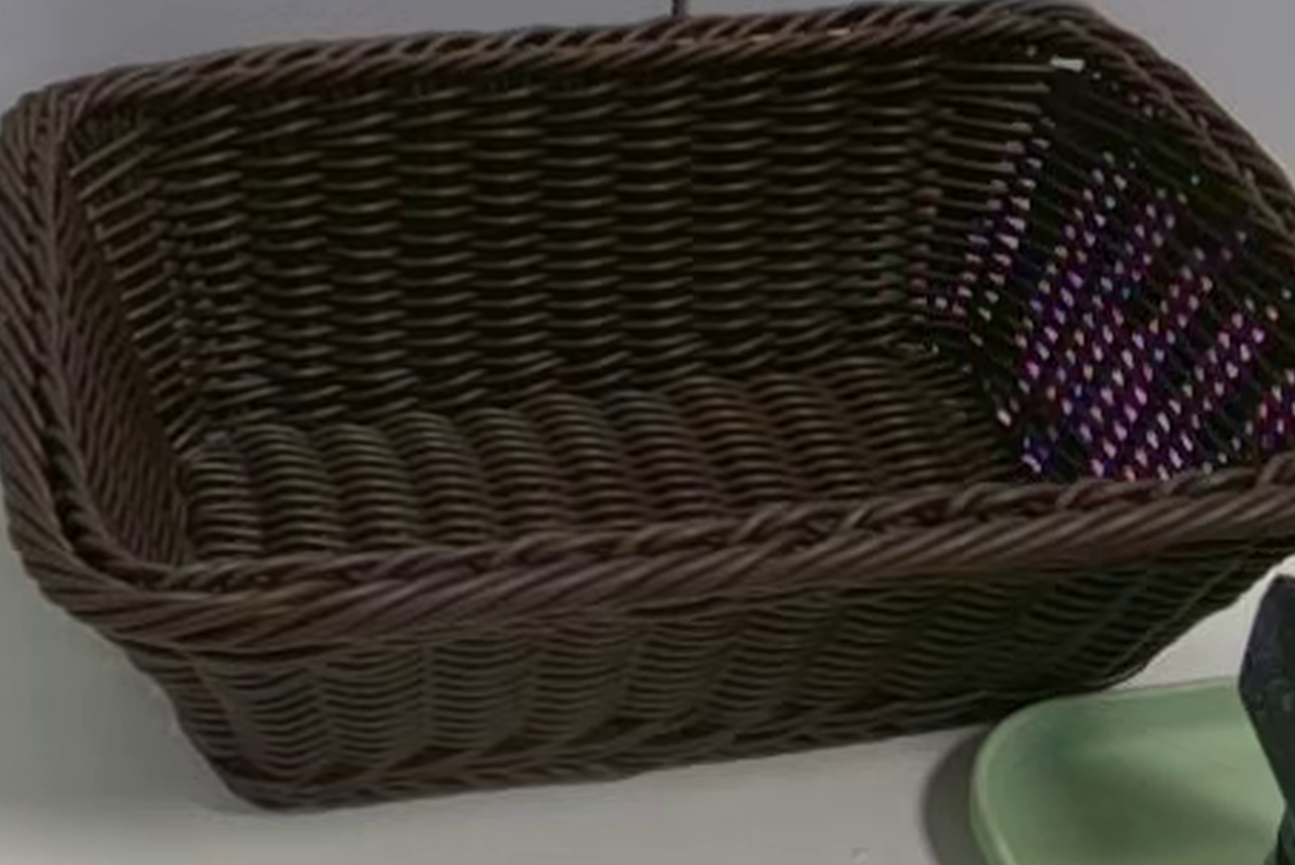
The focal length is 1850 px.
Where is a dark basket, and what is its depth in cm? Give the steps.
Location: (680, 383)
Endpoints: (680, 18), (756, 753)
Size in the image = √((756 - 680)² + (753 - 18)²) = 739 px
Actual size ≈ 19.0 cm
Depth = focal length · actual size / size in the image = 1850 · 19.0 / 739 = 47.6 cm
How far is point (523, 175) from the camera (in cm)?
48.3
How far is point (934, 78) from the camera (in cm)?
48.5
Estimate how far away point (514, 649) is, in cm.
36.8
